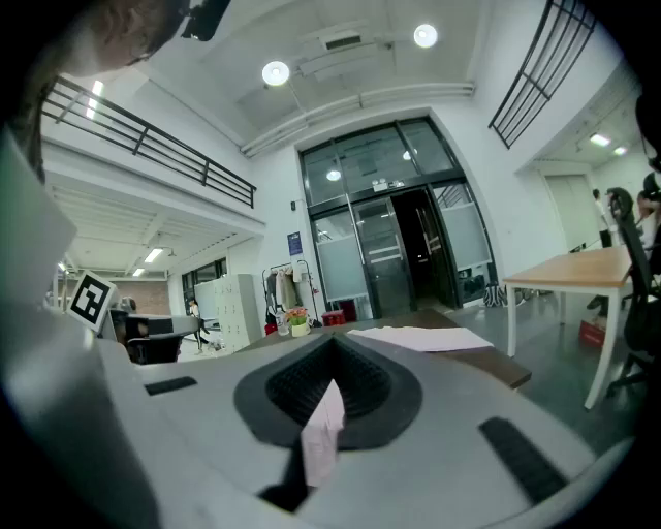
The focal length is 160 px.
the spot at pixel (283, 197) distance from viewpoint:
326.9 cm
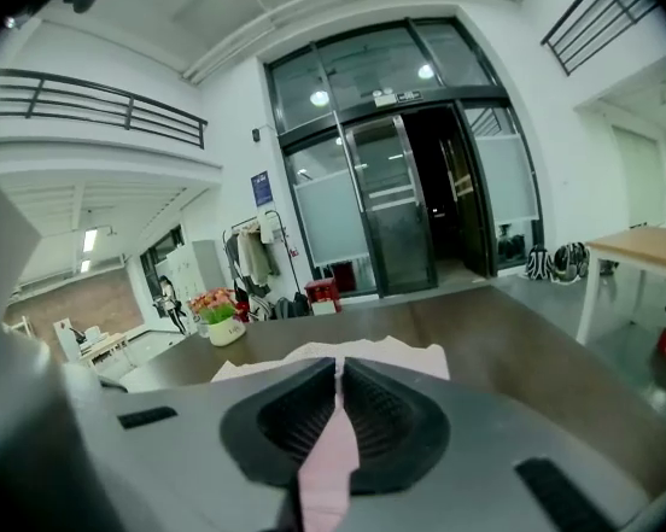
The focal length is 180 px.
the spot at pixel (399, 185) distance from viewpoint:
216.2 cm
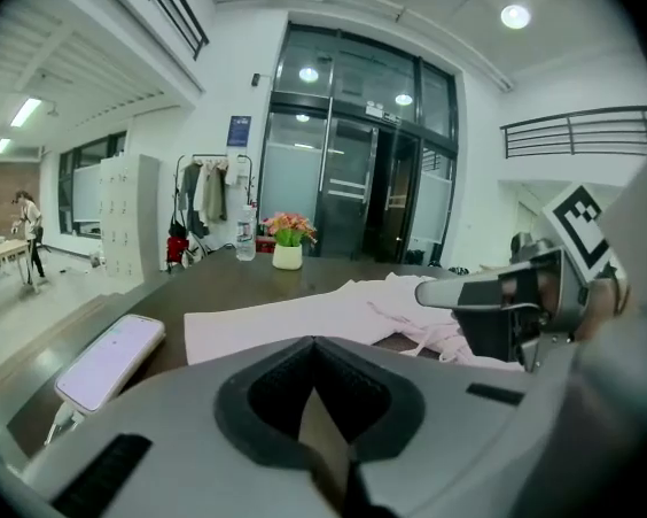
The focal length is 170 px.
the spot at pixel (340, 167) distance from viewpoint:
247.9 cm
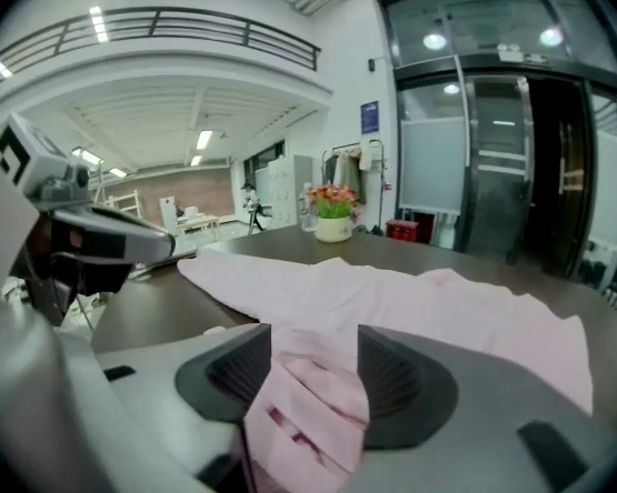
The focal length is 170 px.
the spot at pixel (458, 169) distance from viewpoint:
153.5 cm
